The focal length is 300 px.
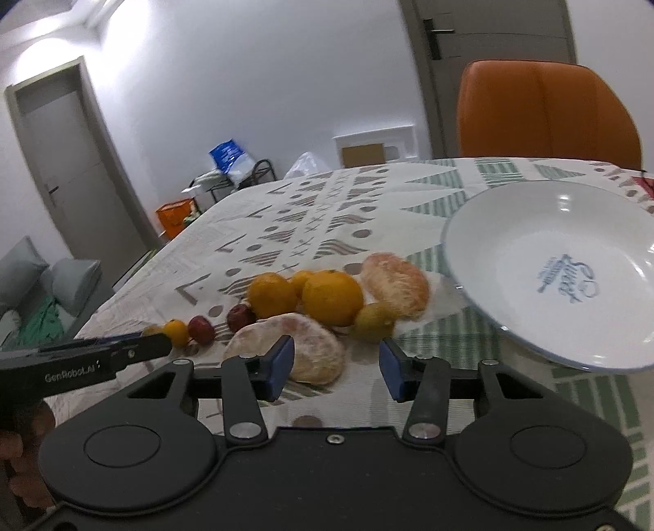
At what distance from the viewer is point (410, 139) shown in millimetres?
1499

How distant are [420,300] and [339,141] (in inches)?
63.14

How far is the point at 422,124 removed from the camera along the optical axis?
4.744 feet

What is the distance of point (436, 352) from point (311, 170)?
1.568 meters

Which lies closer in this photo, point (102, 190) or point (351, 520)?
point (351, 520)

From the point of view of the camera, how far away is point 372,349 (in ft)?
0.615

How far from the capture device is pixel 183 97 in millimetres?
1710

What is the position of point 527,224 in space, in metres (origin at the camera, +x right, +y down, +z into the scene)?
(0.166, -0.039, 0.225)

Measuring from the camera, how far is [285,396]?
176mm

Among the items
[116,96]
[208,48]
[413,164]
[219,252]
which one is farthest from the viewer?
[116,96]

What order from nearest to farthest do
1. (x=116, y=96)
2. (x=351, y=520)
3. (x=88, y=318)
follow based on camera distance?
1. (x=351, y=520)
2. (x=88, y=318)
3. (x=116, y=96)

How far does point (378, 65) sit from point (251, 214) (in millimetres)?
1354

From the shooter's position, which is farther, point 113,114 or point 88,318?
point 113,114

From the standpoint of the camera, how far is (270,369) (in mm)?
96

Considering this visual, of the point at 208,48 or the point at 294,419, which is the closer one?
the point at 294,419

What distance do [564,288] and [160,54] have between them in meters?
2.499

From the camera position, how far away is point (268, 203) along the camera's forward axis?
0.451 meters

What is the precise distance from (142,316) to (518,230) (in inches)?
15.15

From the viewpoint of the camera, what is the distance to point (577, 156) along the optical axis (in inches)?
19.67

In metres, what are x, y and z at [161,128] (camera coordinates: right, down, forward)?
(-1.369, -1.106, 1.918)

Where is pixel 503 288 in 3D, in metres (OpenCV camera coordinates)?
(0.116, 0.013, 0.189)

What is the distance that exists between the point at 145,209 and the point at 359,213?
8.998ft

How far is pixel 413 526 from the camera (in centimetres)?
3.2
